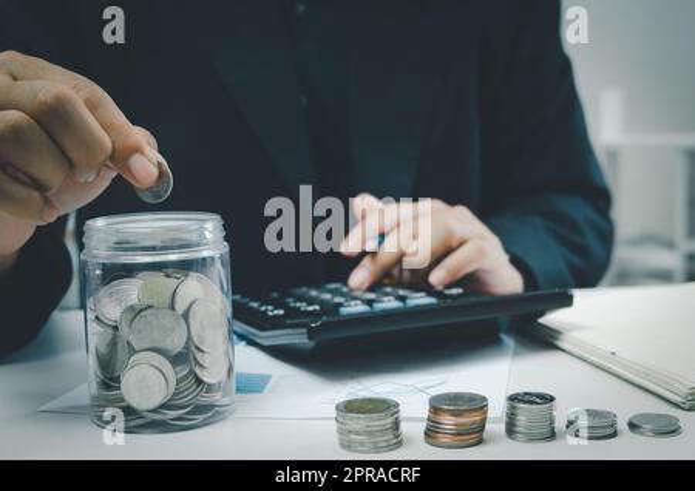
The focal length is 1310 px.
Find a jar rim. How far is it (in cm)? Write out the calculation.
Position in the image: (153, 233)
Opposite edges: (84, 237), (223, 230)
Apparent size = √((223 − 84)² + (237 − 230)²) = 139 px
Actual size ≈ 5.9 cm
Depth = focal length × actual size ÷ apparent size = 1310 × 5.9 ÷ 139 = 55.6 cm
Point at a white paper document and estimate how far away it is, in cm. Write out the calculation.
Position in the image: (359, 379)
Opposite edges: (44, 406), (507, 369)
Apparent size = √((507 − 44)² + (406 − 369)²) = 464 px
Actual size ≈ 21.4 cm
Depth = focal length × actual size ÷ apparent size = 1310 × 21.4 ÷ 464 = 60.4 cm
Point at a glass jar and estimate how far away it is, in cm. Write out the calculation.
Position in the image: (158, 321)
Opposite edges: (153, 213), (164, 431)
Apparent size = √((164 − 153)² + (431 − 213)²) = 218 px
Actual size ≈ 8.9 cm
Depth = focal length × actual size ÷ apparent size = 1310 × 8.9 ÷ 218 = 53.5 cm
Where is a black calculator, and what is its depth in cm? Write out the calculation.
Position in the image: (374, 311)
Opposite edges: (235, 320), (572, 298)
Apparent size = √((572 − 235)² + (320 − 298)²) = 338 px
Actual size ≈ 16.3 cm
Depth = focal length × actual size ÷ apparent size = 1310 × 16.3 ÷ 338 = 63.2 cm
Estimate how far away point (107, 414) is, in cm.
53.7
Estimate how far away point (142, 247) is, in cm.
54.8
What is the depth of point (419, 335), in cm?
63.7
